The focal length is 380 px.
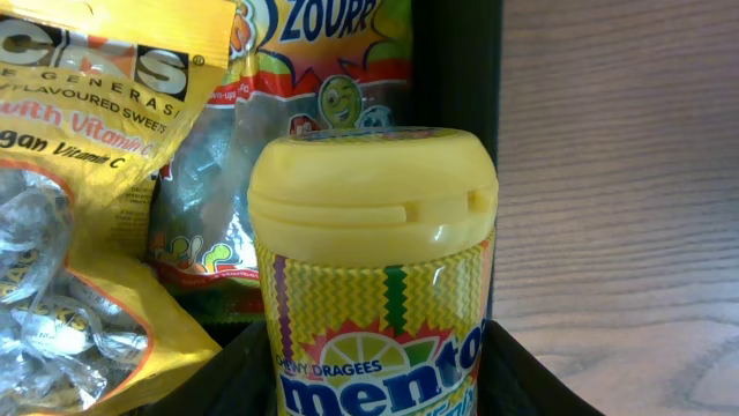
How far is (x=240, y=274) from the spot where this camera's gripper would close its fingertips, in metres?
0.07

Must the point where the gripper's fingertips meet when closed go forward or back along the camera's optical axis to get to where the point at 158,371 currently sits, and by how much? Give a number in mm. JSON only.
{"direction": "forward", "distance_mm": 26}

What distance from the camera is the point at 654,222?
0.600 ft

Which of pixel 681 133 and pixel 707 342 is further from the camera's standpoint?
pixel 707 342

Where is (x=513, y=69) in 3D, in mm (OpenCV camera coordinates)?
(62, -61, 164)

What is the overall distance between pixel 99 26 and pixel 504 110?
0.15 meters

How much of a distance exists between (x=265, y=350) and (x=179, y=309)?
67 millimetres

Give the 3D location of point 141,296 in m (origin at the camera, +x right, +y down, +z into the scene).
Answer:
(-0.078, 0.030, 0.125)

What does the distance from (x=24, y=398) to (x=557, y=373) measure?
221mm

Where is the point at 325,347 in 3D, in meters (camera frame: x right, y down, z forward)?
(-0.009, 0.026, 0.071)

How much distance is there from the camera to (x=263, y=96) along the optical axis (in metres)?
0.13

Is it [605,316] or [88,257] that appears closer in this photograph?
[88,257]

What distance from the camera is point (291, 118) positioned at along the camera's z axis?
0.446ft

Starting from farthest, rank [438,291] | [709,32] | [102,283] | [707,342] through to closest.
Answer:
[707,342] > [709,32] > [102,283] > [438,291]

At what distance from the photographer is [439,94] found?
0.13 metres

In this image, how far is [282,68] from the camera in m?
0.13

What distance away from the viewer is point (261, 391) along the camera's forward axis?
0.277ft

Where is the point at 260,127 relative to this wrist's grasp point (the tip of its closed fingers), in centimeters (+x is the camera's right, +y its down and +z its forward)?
(-3.9, -6.3, 3.9)

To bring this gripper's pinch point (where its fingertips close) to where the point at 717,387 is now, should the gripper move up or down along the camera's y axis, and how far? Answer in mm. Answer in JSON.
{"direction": "down", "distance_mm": 66}

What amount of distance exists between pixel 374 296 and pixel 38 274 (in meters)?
0.10

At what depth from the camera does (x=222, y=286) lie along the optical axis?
0.15m

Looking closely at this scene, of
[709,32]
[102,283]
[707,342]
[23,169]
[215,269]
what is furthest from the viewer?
[707,342]

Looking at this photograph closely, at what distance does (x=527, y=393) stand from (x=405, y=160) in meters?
0.04

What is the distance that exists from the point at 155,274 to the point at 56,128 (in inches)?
2.70

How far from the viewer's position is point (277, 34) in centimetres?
12.2

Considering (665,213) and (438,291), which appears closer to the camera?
(438,291)

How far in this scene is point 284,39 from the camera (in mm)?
123
